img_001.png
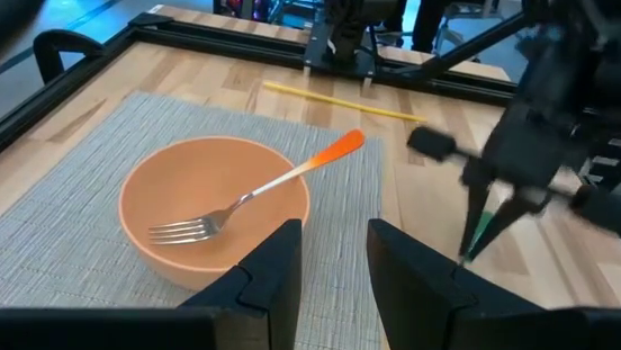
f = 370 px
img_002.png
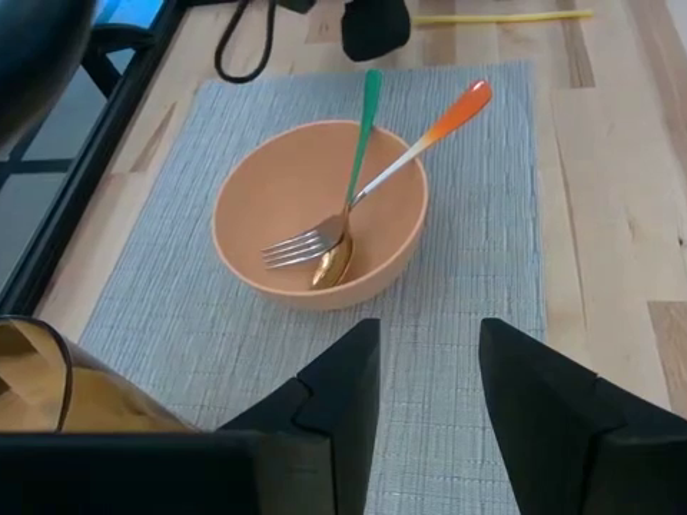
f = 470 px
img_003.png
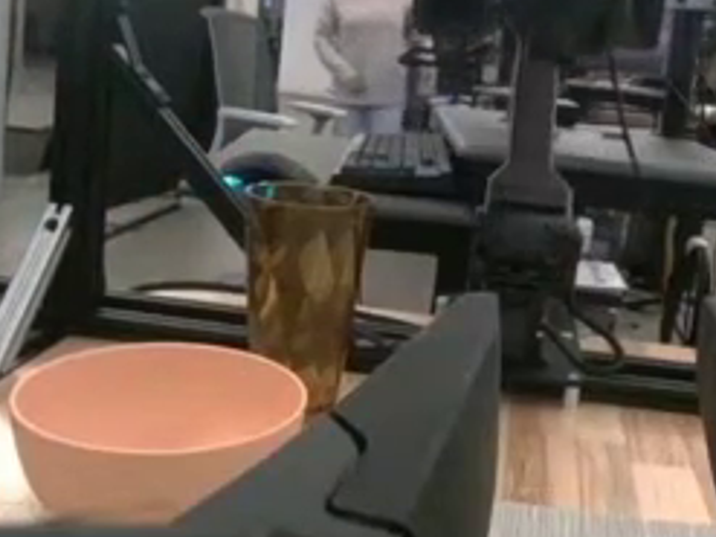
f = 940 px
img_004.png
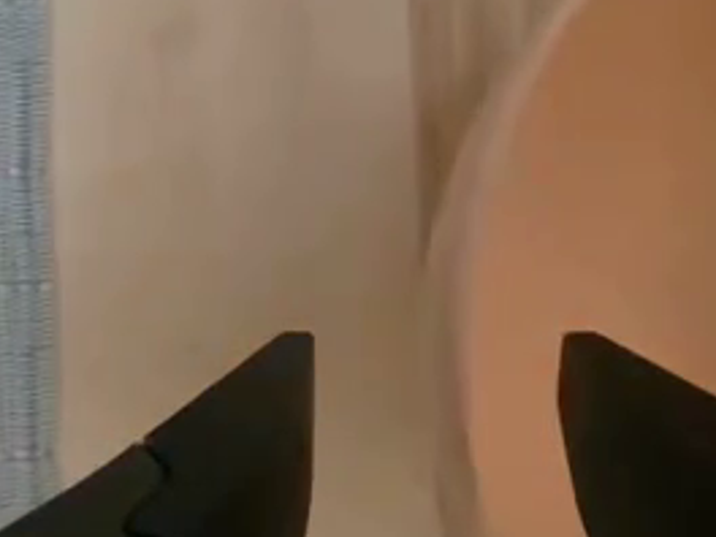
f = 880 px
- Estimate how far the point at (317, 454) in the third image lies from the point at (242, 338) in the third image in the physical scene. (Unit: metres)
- The distance of the point at (242, 338) in the third image from the point at (317, 454) in the third image is about 0.694 m.
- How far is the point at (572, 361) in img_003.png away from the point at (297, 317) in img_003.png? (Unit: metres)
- Going straight from the point at (572, 361) in img_003.png to the point at (297, 317) in img_003.png covers 0.226 m.
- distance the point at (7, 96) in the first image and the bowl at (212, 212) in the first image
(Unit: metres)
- distance from the point at (7, 96) in the first image to the bowl at (212, 212) in the first image is roughly 2.091 m
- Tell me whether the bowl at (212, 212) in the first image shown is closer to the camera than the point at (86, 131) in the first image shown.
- Yes
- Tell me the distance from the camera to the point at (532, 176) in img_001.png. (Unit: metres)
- Looking through the camera, the point at (532, 176) in img_001.png is about 0.273 m away.
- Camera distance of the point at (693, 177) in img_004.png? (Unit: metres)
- Relative to the camera, the point at (693, 177) in img_004.png sits at a depth of 0.181 m.
